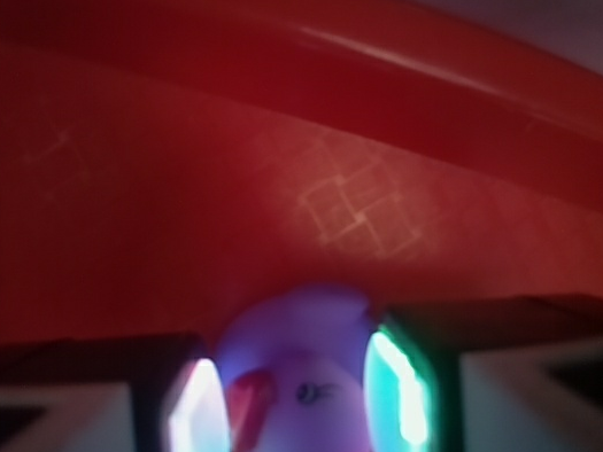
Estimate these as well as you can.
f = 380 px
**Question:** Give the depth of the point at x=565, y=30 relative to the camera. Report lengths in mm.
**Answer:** 76 mm from the camera.

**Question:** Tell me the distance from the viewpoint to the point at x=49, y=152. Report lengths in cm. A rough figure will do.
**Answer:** Around 7 cm.

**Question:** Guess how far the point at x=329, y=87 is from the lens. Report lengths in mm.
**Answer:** That's 63 mm.

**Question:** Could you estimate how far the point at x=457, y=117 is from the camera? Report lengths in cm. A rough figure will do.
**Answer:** The depth is 6 cm.

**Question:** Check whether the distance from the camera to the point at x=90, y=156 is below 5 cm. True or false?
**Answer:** False.

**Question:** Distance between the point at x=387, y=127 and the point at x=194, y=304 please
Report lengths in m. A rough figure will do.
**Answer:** The distance is about 0.05 m.

